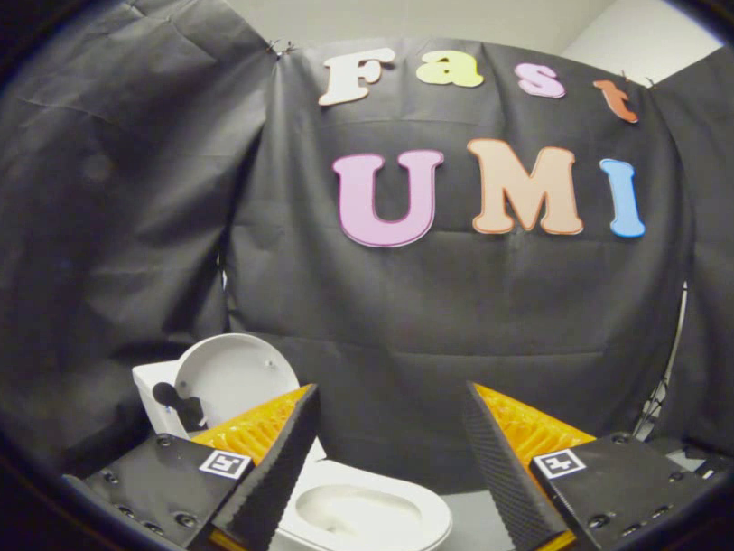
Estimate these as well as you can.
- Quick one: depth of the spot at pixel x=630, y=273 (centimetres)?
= 61.4
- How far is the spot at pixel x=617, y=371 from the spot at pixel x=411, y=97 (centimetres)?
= 117.2
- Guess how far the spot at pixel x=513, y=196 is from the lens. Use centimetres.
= 67.9
